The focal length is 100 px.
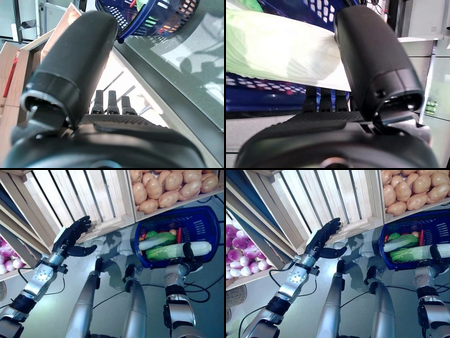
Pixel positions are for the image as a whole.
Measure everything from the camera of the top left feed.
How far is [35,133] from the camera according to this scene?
0.05 m

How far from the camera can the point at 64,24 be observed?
24.74 inches

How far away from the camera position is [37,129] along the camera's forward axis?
0.161ft

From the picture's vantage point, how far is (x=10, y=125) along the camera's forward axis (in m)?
0.34
